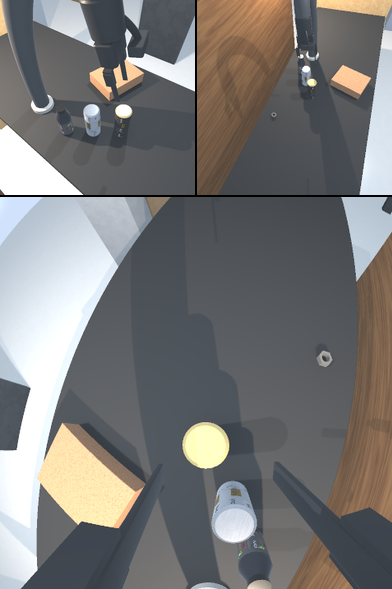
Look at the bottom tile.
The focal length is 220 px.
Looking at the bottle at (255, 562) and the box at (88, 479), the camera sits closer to the bottle.
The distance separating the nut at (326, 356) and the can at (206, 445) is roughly 11.6 in.
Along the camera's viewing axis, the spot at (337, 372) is 13.9 in out.
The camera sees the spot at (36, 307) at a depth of 56.7 in.
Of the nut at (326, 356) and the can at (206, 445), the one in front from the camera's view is the can.
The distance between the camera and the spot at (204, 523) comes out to 13.4 in.
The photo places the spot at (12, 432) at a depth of 45.5 in.
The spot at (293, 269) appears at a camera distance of 16.0 in.
